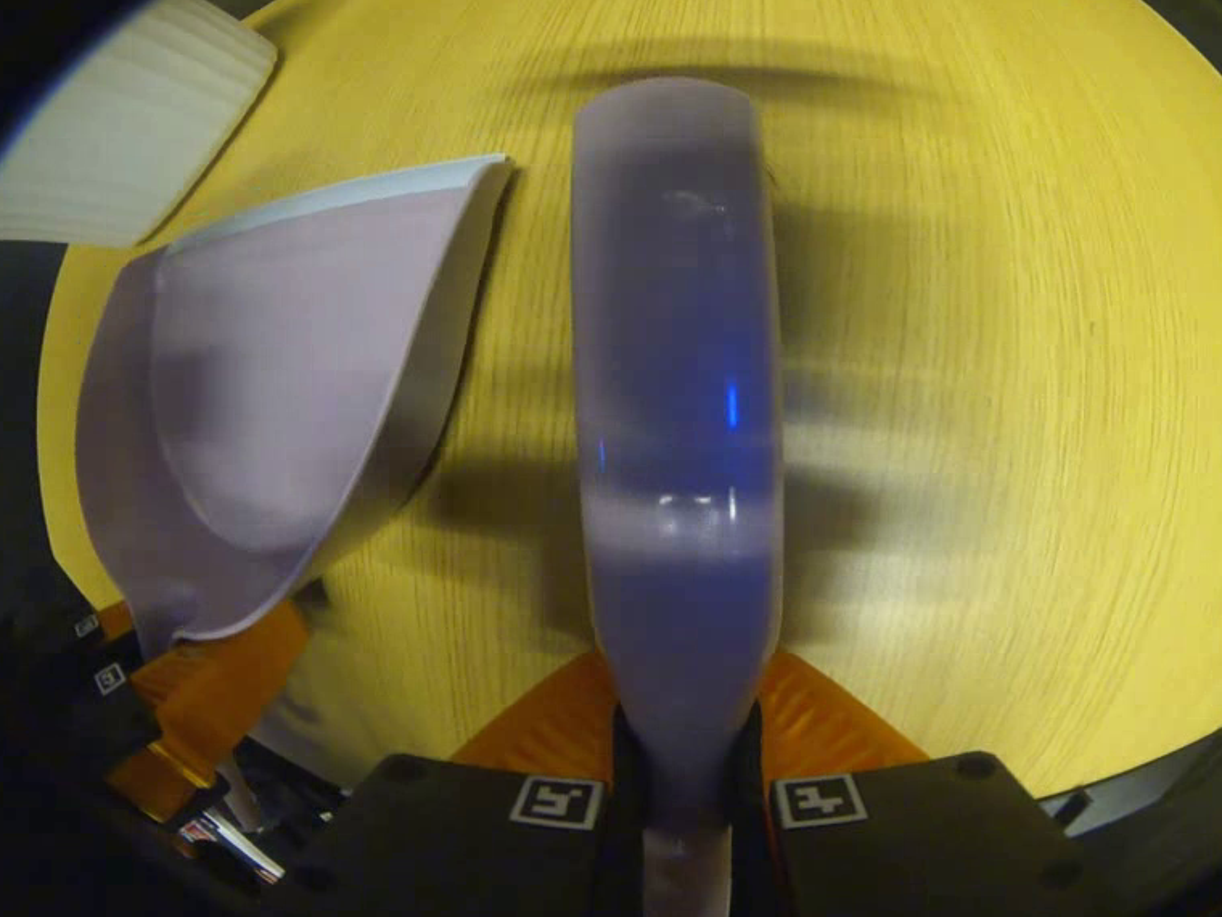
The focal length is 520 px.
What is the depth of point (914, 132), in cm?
11.1
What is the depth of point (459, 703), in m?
0.159
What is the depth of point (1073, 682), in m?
0.129
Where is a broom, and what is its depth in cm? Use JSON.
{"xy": [677, 385], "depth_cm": 8.1}
